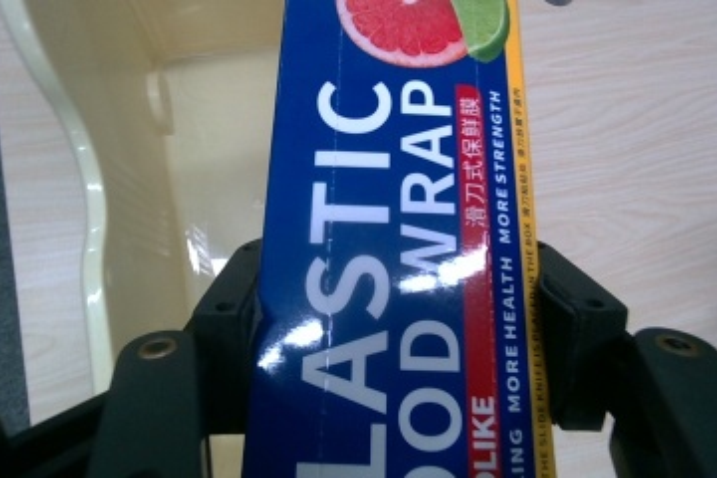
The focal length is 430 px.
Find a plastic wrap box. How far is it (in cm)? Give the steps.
Location: (395, 247)
Edge pixels: (263, 239), (534, 239)
Span in pixels = 534 − 263 = 271 px
Real span ≈ 5.4 cm
Depth = focal length × real span ÷ span in pixels = 430 × 5.4 ÷ 271 = 8.6 cm
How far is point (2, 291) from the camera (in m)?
1.008
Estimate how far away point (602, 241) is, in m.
0.424
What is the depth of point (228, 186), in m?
0.370
